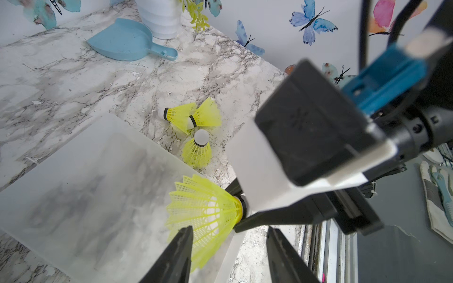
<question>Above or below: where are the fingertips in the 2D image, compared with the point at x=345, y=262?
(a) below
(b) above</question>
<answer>(b)</answer>
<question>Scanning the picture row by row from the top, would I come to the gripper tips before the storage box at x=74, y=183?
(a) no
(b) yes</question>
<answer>(a)</answer>
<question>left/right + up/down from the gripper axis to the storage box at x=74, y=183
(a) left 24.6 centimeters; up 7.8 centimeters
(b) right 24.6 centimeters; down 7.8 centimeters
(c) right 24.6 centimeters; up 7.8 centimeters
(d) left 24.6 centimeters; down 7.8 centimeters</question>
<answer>(d)</answer>
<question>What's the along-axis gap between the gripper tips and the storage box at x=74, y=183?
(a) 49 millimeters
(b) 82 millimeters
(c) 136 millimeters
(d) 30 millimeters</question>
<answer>(c)</answer>
